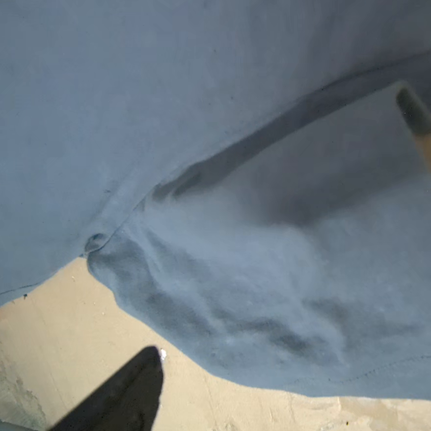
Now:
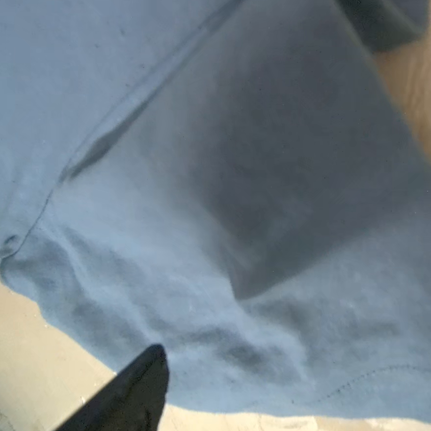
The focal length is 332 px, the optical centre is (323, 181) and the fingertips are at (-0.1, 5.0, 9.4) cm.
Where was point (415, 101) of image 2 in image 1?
out of view
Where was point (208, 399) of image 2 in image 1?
[259, 375]
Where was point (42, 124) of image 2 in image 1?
[149, 152]
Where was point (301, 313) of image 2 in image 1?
[343, 311]
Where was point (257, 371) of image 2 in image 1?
[303, 355]
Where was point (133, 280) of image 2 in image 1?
[202, 277]
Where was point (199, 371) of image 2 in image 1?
[253, 353]
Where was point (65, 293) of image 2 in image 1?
[139, 284]
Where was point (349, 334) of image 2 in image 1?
[379, 331]
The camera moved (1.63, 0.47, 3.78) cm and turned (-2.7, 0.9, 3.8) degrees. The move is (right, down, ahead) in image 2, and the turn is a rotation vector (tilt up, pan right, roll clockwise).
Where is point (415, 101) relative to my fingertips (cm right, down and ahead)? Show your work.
Match in image 1: out of view, so can't triangulate
Depth ≈ 7.7 cm
Right of the camera = (x − centre x) × depth ÷ focal length = (415 − 323) × 7.7 ÷ 332 = 2.1 cm
Down from the camera = (y − centre y) × depth ÷ focal length = (101 − 181) × 7.7 ÷ 332 = -1.9 cm
From the fingertips = (right, down, depth) − fingertips = (2.1, -1.9, 7.7) − (-0.1, 5.0, 9.4) = (2.2, -6.9, -1.7) cm
Between the fingers? no
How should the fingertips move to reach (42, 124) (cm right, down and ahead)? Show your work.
Match in image 1: (149, 152)
Lens distortion: small
Corrected for the turn = (149, 152) rotated by (2.7, -0.9, -3.8) degrees = (139, 148)
Shift in x = 139 − 42 = 97 px
Pixels from centre = 139 − 323 = -184 px
Depth = (focal length × move right − pixels from centre × move ahead) ÷ shift = (332 × 1.63 − (-184) × 3.78) ÷ 97 = (541.16 − (-695.52)) ÷ 97 = 1236.68 ÷ 97 = 12.7 cm
Right of the camera = (x − centre x) × depth ÷ focal length = (42 − 323) × 12.7 ÷ 332 = -10.7 cm
Down from the camera = (y − centre y) × depth ÷ focal length = (124 − 181) × 12.7 ÷ 332 = -2.2 cm
From the fingertips = (right, down, depth) − fingertips = (-10.7, -2.2, 12.7) − (-0.1, 5.0, 9.4) = (-10.6, -7.2, 3.3) cm
Between the fingers? no
